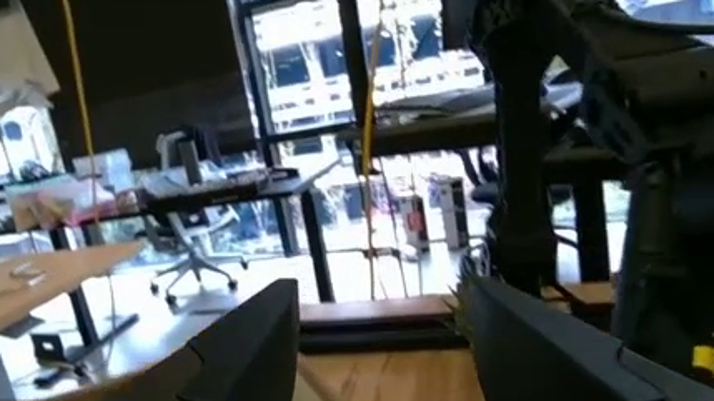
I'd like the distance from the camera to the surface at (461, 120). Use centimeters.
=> Close to 105.4 cm.
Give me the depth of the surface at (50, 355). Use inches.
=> Close to 107.1 in.
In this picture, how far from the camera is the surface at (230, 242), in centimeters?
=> Roughly 354.4 cm.
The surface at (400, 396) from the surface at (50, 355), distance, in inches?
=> Roughly 108.3 in.
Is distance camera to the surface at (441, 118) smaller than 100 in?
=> yes
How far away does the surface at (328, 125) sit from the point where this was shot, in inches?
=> It's about 135.1 in away.
